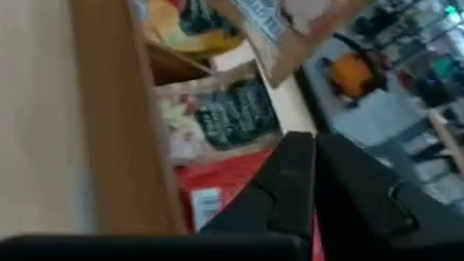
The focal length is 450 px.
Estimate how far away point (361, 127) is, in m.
4.066
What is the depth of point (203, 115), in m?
0.265
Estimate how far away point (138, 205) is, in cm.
20.7
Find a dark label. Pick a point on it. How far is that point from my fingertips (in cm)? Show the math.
Where the fingertips would meet: at (312, 143), depth ≈ 10.9 cm
Dark label: at (236, 118), depth ≈ 26.8 cm
Ahead = object depth - fingertip depth = 26.8 - 10.9 = 15.9 cm
Right of the fingertips ≈ -3.0 cm
Down from the fingertips ≈ 1.2 cm
Distance = sqrt(ahead^2 + right^2 + down^2) = sqrt(15.9^2 + (-3.0)^2 + 1.2^2) = 16.2 cm
